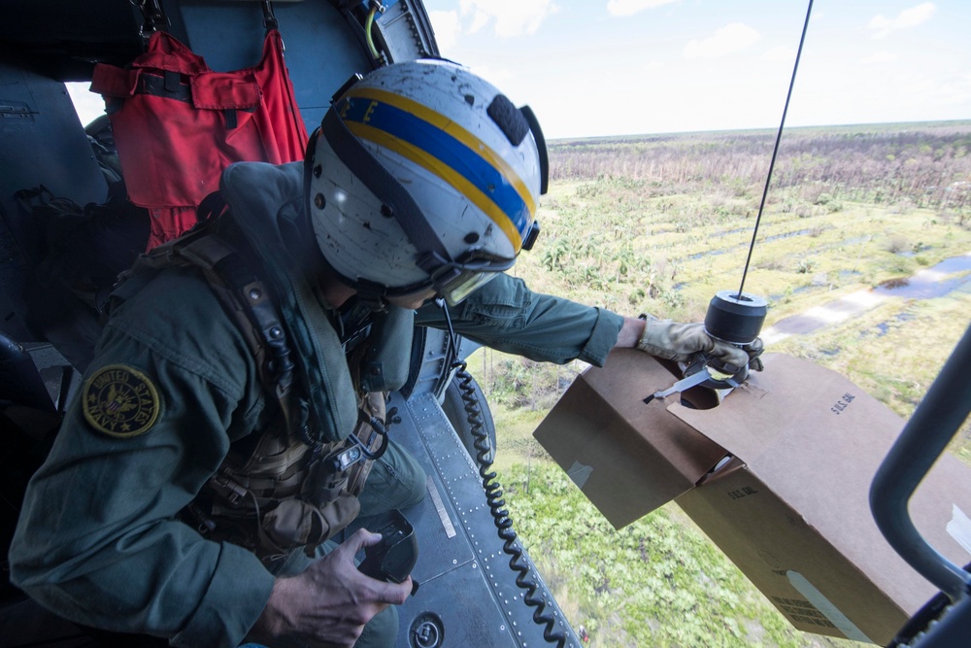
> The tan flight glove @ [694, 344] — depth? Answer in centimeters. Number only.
83.1
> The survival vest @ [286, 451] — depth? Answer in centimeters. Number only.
75.2
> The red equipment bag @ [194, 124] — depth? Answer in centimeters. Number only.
119.1
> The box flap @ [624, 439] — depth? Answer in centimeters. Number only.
77.3
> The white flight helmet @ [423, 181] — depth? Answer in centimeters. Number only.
57.3
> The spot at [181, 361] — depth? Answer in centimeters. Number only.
56.5
